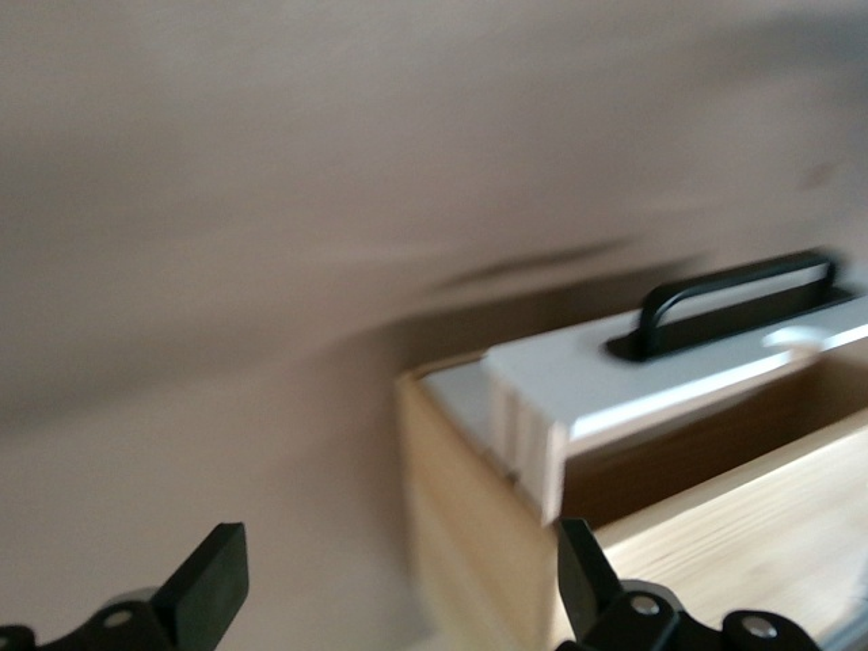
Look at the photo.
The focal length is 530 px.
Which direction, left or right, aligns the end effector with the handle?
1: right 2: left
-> 1: right
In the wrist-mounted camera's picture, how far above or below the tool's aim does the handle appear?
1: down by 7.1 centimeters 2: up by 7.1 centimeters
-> 2: up by 7.1 centimeters
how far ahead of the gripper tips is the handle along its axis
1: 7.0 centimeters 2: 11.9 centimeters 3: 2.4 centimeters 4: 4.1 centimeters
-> 2: 11.9 centimeters
